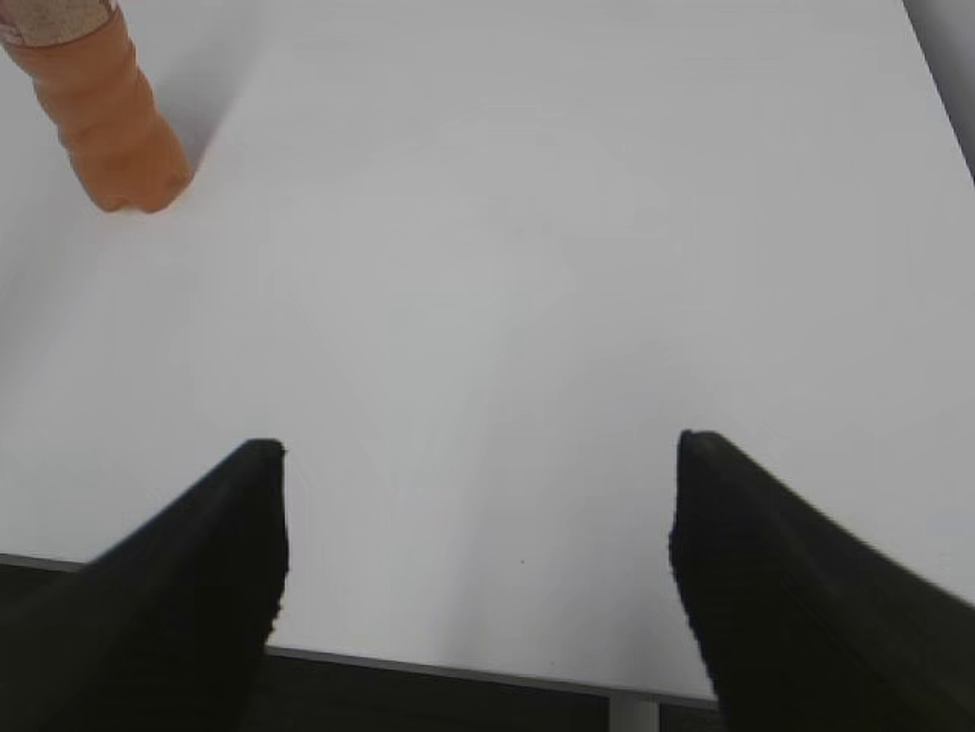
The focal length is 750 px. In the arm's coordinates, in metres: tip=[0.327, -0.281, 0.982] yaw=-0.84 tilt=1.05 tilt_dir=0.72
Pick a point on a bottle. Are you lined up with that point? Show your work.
Bottle: at (93, 90)
Going straight down, the gripper lands at: (458, 720)
Error right in the picture ≈ -0.195 m
Error up in the picture ≈ 0.289 m
Picture right, in the arm's axes = (cos(yaw), sin(yaw)) = (cos(-0.84), sin(-0.84)) = (0.667, -0.745)
Picture up, in the arm's axes = (-sin(yaw), cos(yaw)) = (0.745, 0.667)
Move = error right * picture right + error up * picture up = -0.195 * (0.667, -0.745) + 0.289 * (0.745, 0.667) = (0.085, 0.338) m
New position = tip + move = (0.327, -0.281) + (0.085, 0.338) = (0.412, 0.057) m
Length of the move = sqrt(0.085^2 + 0.338^2) = 0.349 m
Lined up (within 0.02 m)? 0.349 >= 0.02, so no
